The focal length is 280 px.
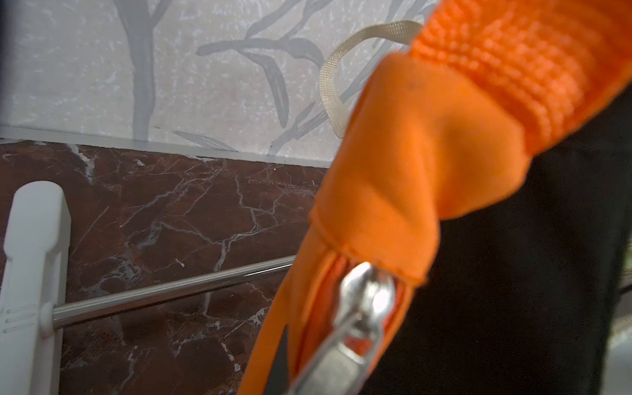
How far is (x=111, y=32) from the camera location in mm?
286

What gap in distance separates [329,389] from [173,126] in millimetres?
413

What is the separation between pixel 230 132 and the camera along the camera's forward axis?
1.428 ft

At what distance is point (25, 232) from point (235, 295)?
186 millimetres

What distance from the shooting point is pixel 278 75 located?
394mm

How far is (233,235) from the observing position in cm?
34.4

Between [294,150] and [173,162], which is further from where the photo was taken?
[294,150]

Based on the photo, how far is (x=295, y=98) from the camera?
1.423ft

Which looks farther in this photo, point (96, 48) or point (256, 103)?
point (256, 103)

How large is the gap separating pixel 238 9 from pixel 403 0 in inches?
8.89

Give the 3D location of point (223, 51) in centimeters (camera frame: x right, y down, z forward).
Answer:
(-11.9, -17.6, 34.3)

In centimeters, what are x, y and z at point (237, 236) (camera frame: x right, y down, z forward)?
(-9.8, 4.5, 34.6)

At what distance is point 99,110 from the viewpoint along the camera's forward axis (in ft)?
1.12

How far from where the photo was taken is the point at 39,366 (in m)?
0.19

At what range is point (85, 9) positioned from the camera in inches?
10.41

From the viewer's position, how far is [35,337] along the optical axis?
0.19 metres

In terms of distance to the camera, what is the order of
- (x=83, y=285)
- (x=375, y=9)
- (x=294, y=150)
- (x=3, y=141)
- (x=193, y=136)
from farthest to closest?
(x=294, y=150) > (x=193, y=136) > (x=375, y=9) > (x=3, y=141) > (x=83, y=285)

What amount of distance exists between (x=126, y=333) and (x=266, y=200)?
214 mm

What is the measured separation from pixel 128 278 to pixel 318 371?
0.27 m

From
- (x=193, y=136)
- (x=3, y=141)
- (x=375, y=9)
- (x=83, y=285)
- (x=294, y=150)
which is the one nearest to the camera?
(x=83, y=285)

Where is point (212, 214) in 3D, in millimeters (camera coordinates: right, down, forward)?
(-131, 19, 349)

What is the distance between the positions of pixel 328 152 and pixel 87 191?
380 mm

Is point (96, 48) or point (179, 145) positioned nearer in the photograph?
point (96, 48)
